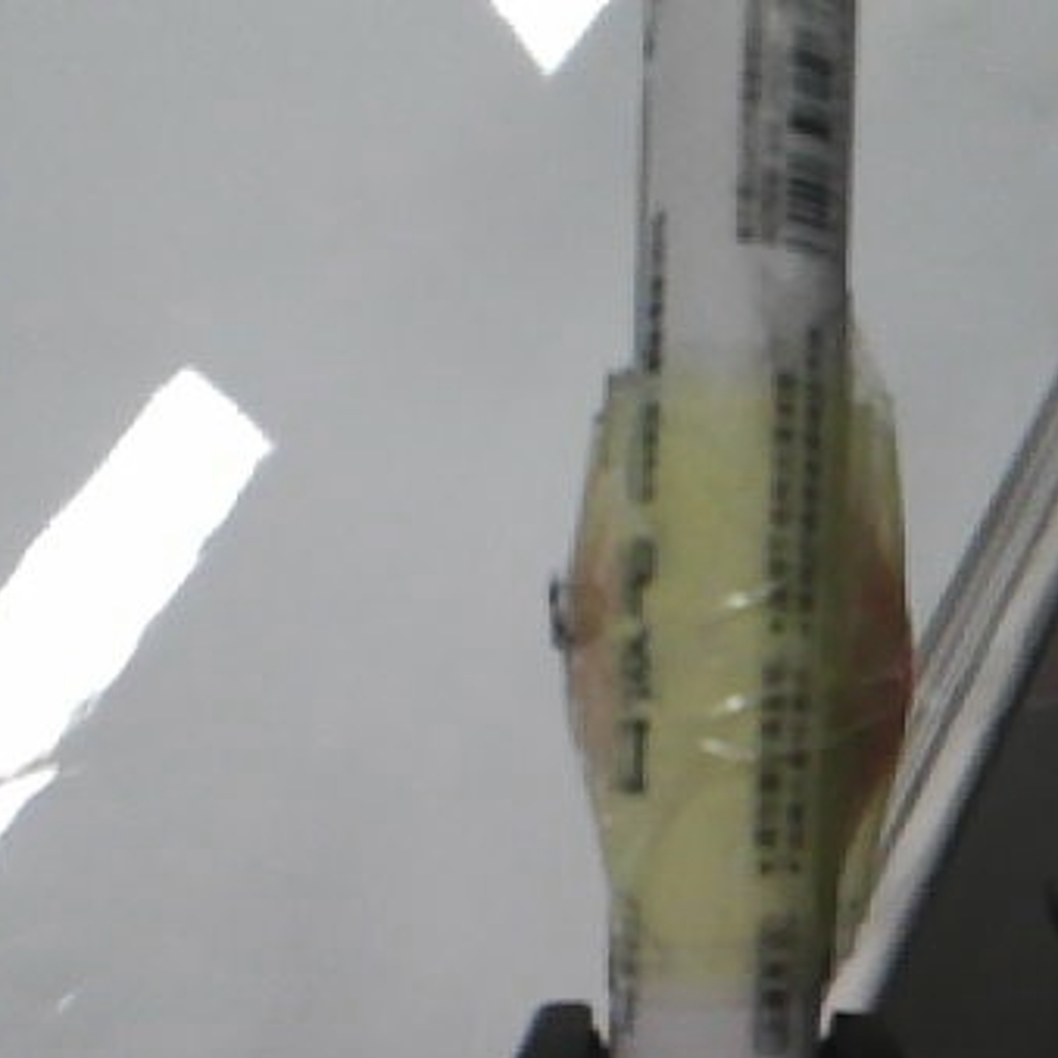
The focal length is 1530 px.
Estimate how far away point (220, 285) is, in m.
0.274
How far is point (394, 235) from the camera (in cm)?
28.8
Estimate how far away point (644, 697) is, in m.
0.110
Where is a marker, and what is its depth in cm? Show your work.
Pixel: (728, 372)
Edge pixels: (580, 755), (904, 735)
Span in pixels = sqrt((904 - 580)^2 + (755 - 735)^2) = 325 px
Physical span ≈ 2.5 cm
Distance from the camera = focal length * physical span / span in pixels = 1530 * 2.5 / 325 = 11.8 cm
